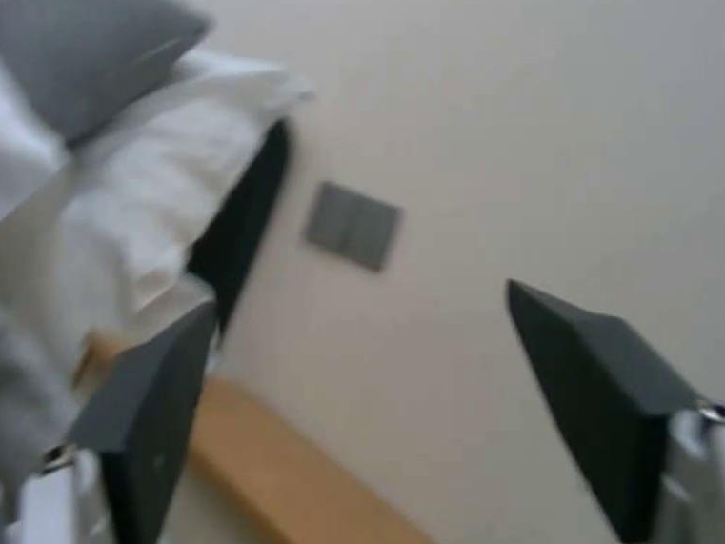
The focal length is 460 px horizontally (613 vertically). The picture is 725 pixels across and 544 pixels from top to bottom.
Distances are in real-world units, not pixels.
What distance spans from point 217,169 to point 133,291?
0.726 feet

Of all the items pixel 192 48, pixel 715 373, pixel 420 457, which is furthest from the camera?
pixel 192 48

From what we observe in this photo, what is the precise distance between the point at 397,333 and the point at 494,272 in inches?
6.47

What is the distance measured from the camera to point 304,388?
0.801m

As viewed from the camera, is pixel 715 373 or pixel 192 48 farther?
pixel 192 48

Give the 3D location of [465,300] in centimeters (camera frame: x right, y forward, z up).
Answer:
(15.2, 70.8, -3.2)

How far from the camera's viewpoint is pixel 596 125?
26.62 inches

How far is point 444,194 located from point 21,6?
0.685m

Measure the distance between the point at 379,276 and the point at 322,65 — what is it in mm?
380

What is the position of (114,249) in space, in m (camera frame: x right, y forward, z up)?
(-0.362, 0.650, 0.025)

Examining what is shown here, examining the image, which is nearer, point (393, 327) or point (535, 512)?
point (535, 512)

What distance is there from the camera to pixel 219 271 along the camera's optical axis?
0.849 metres

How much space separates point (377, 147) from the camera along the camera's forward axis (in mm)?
846

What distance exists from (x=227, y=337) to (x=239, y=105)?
13.18 inches

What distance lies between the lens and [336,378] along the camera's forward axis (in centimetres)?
77.5

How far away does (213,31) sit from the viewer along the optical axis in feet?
3.770

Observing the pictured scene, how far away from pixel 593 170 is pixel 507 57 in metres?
0.205

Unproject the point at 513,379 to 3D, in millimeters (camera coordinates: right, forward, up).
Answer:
(204, 649, -110)

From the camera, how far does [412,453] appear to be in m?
0.691

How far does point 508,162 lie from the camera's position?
0.724 m

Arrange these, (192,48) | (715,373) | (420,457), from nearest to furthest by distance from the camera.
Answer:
(715,373), (420,457), (192,48)

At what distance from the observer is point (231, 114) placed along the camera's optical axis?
820 millimetres

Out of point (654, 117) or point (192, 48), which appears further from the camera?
point (192, 48)
